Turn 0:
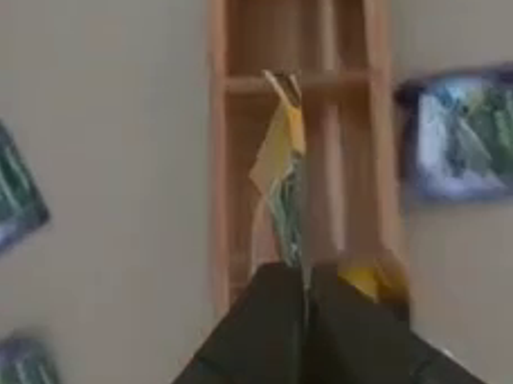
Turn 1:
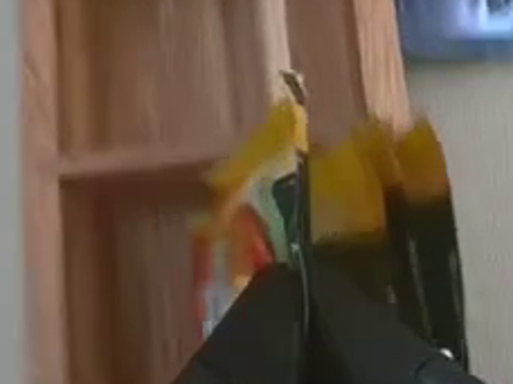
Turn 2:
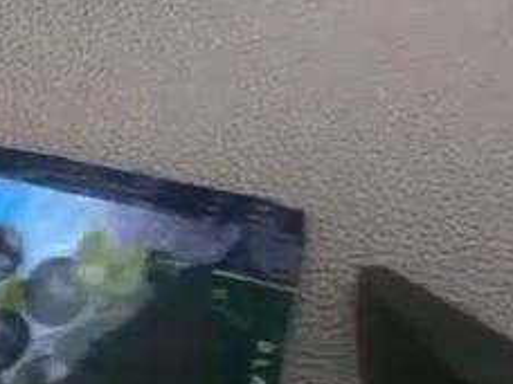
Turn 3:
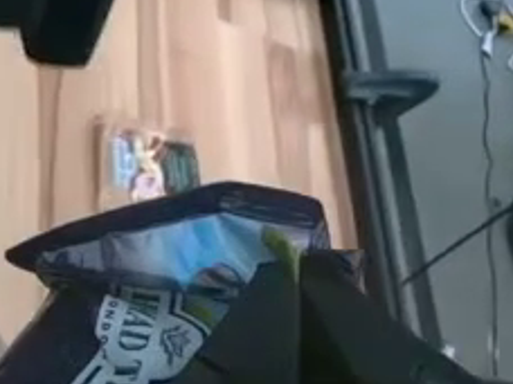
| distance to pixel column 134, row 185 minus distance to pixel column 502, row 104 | -76 inches. |
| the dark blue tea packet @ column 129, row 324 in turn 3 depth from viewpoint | 4 inches. |
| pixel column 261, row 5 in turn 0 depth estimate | 14 inches. |
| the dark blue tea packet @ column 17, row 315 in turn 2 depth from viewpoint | 4 inches. |
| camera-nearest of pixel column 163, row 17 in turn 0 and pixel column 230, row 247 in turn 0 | Pixel column 230, row 247 in turn 0. |
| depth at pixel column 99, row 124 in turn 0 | 15 inches. |
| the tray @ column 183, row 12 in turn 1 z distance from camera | 8 inches. |
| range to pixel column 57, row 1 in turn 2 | 5 inches. |
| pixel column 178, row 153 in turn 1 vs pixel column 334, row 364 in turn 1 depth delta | 3 inches. |
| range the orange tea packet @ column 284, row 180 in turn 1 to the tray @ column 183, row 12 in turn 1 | 4 inches. |
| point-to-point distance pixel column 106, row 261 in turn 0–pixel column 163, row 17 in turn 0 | 5 inches. |
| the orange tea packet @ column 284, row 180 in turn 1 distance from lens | 5 inches. |
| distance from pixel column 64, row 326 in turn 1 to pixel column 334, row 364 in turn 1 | 3 inches. |
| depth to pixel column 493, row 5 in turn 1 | 7 inches. |
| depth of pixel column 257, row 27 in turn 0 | 14 inches. |
